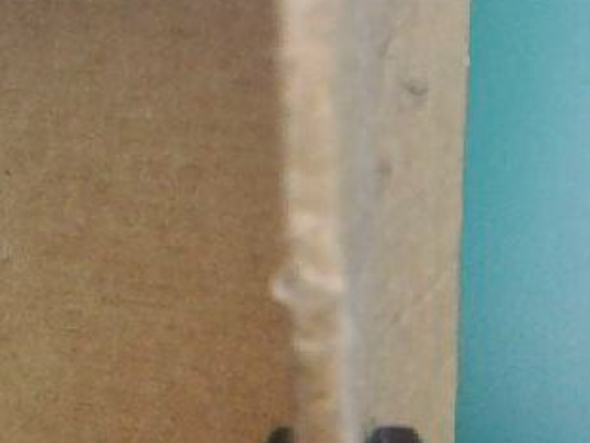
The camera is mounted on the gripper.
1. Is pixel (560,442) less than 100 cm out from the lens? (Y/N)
Y
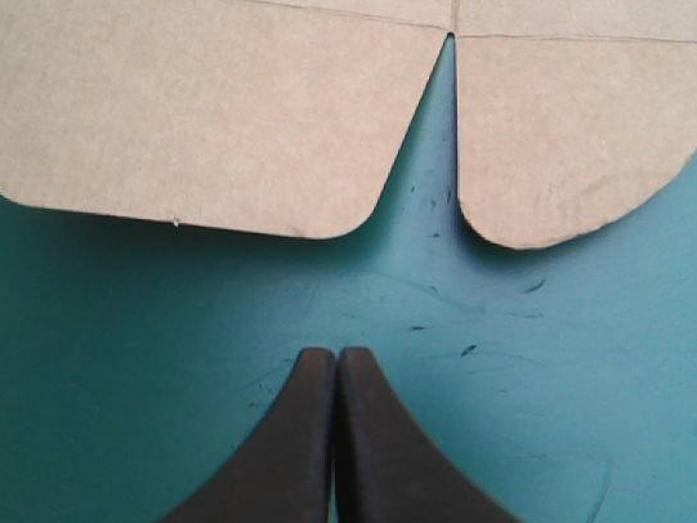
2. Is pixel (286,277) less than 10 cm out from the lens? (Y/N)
N
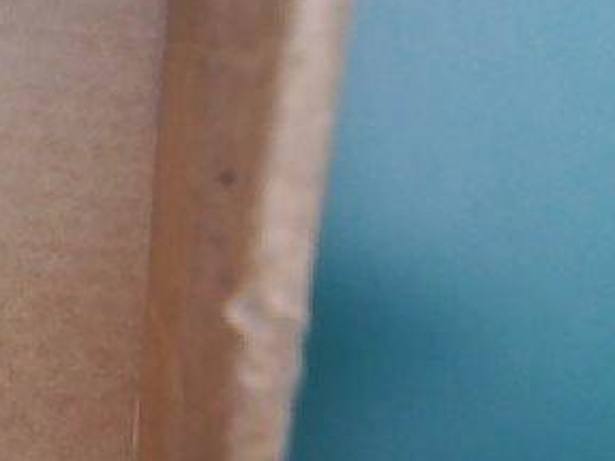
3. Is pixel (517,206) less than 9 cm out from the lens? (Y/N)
N
